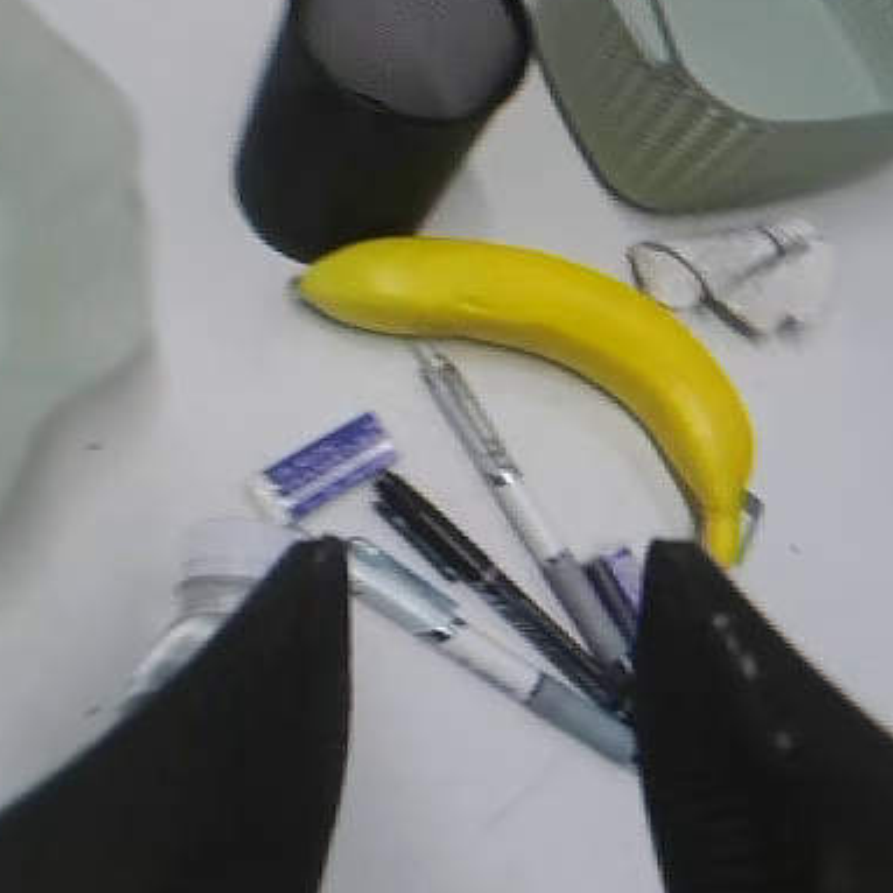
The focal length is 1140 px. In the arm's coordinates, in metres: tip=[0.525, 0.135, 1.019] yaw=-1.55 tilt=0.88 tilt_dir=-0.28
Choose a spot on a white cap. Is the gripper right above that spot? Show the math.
White cap: pixel (231, 544)
Going straight down, the gripper lands at: (185, 805)
Gap right in the picture ≈ 0.006 m
Gap up in the picture ≈ 0.076 m
Picture right, in the arm's axes = (cos(yaw), sin(yaw)) = (cos(-1.55), sin(-1.55)) = (0.021, -1.000)
Picture up, in the arm's axes = (-sin(yaw), cos(yaw)) = (1.000, 0.021)
Move = gap right × picture right + gap up × picture up = 0.006 × (0.021, -1.000) + 0.076 × (1.000, 0.021) = (0.076, -0.004) m
New position = tip + move = (0.525, 0.135) + (0.076, -0.004) = (0.601, 0.131) m
Distance to move = √(0.076² + (-0.004)²) = 0.076 m
Lined up (within 0.02 m)? 0.076 ≥ 0.02, so no
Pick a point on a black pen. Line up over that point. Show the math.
Black pen: pixel (404, 507)
Going straight down, the gripper lands at: (185, 805)
Gap right in the picture ≈ 0.061 m
Gap up in the picture ≈ 0.092 m
Picture right, in the arm's axes = (cos(yaw), sin(yaw)) = (cos(-1.55), sin(-1.55)) = (0.021, -1.000)
Picture up, in the arm's axes = (-sin(yaw), cos(yaw)) = (1.000, 0.021)
Move = gap right × picture right + gap up × picture up = 0.061 × (0.021, -1.000) + 0.092 × (1.000, 0.021) = (0.093, -0.059) m
New position = tip + move = (0.525, 0.135) + (0.093, -0.059) = (0.618, 0.076) m
Distance to move = √(0.093² + (-0.059)²) = 0.110 m
Lined up before moving (within 0.02 m)? 0.110 ≥ 0.02, so no
